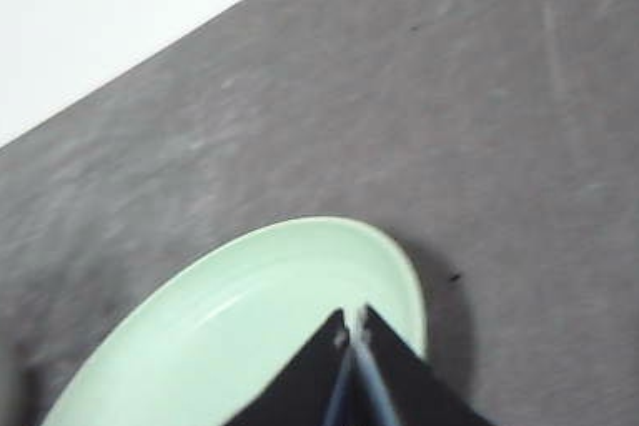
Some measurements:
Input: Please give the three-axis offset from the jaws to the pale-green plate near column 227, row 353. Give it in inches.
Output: left 2.3; down 5.1; forward 7.2
